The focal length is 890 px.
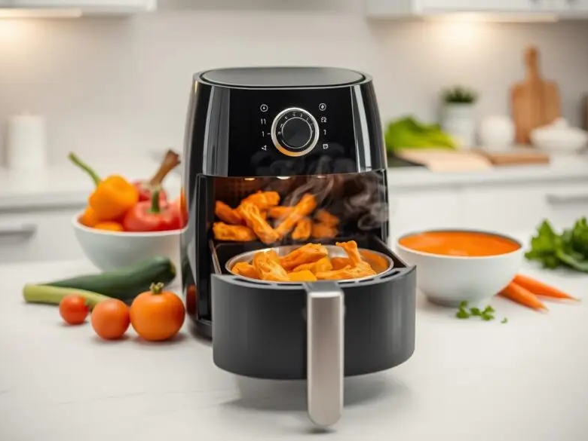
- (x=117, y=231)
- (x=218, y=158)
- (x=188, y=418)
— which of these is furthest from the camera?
(x=117, y=231)

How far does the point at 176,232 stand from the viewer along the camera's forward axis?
1.39m

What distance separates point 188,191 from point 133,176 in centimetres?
174

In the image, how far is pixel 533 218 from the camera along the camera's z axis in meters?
3.00

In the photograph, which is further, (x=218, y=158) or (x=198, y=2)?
(x=198, y=2)

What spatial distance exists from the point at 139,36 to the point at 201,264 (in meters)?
2.13

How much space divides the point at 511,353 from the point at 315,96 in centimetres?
40

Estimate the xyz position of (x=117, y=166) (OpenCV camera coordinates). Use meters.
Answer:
(-0.62, -0.19, 3.09)

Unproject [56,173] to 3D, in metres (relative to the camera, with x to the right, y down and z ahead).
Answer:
(-0.78, -0.15, 2.93)

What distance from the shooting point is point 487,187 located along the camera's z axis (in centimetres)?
295

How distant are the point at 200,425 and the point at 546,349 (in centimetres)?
47

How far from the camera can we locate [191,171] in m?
1.15

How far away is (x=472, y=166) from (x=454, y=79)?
26.8 inches

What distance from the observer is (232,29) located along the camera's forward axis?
10.5ft

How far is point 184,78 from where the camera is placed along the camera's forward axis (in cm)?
320

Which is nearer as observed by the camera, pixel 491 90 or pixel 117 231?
pixel 117 231

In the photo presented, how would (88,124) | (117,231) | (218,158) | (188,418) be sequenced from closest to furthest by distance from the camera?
1. (188,418)
2. (218,158)
3. (117,231)
4. (88,124)

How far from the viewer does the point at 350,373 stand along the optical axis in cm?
92

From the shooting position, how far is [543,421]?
907 millimetres

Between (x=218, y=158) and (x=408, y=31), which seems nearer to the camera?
(x=218, y=158)

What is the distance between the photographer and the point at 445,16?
335 cm

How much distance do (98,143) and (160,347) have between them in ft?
6.98

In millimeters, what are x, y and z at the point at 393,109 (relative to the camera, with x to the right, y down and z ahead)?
(384, -429, 3433)
